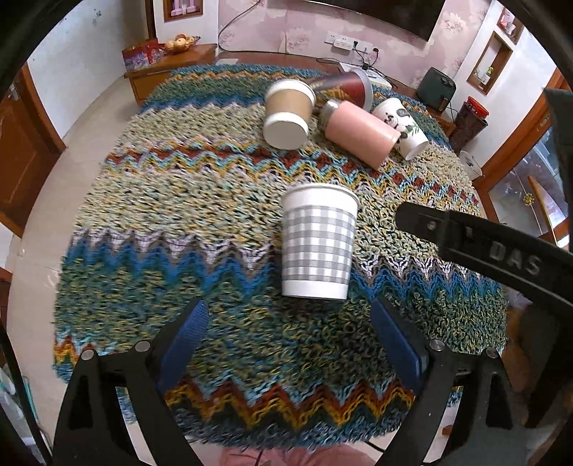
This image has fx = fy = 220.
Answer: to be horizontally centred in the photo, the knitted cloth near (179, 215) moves right.
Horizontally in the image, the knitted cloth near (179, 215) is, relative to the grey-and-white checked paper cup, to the left.
